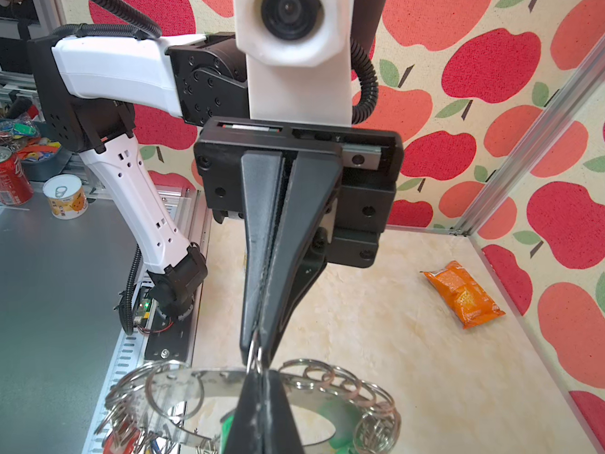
- the orange foil packet width, estimated: 8 centimeters
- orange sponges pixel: no orange sponges in this image
